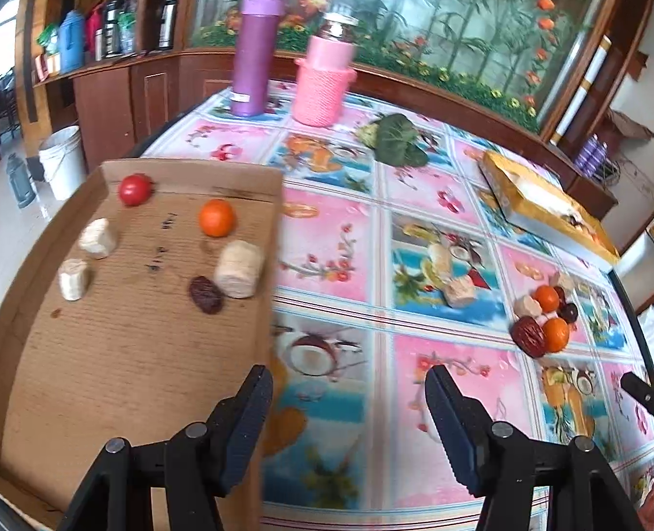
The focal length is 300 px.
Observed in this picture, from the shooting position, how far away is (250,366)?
0.174 m

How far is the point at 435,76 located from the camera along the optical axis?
107.7 centimetres

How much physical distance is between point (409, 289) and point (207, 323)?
0.164m

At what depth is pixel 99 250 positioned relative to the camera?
7.59 inches

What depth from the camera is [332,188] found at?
0.322m

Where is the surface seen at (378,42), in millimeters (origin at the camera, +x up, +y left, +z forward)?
(989, -199, 1029)

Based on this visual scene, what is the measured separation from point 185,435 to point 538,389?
0.270 meters

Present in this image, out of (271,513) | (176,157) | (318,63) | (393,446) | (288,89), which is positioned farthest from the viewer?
(288,89)

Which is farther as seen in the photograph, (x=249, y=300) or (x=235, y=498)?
(x=249, y=300)

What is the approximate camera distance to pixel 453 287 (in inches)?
9.13

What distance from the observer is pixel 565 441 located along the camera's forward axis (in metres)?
0.164

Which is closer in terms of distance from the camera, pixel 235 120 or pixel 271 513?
pixel 271 513

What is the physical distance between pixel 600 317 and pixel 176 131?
664mm

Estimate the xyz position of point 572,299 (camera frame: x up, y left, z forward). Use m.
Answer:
(-0.038, -0.325, 0.297)

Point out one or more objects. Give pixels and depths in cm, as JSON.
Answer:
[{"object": "purple flask", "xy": [254, 52], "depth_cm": 35.5}, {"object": "dark red date", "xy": [206, 295], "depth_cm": 18.5}, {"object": "red tomato", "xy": [135, 189], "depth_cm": 23.6}, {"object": "cardboard tray", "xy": [123, 353], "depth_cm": 15.7}, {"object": "pink knitted jar", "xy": [325, 86], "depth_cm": 38.4}, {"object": "leafy green vegetable", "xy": [397, 140], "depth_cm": 38.7}]

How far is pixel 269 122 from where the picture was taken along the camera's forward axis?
424 mm

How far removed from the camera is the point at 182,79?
42.94 inches

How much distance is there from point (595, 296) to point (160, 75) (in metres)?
1.660
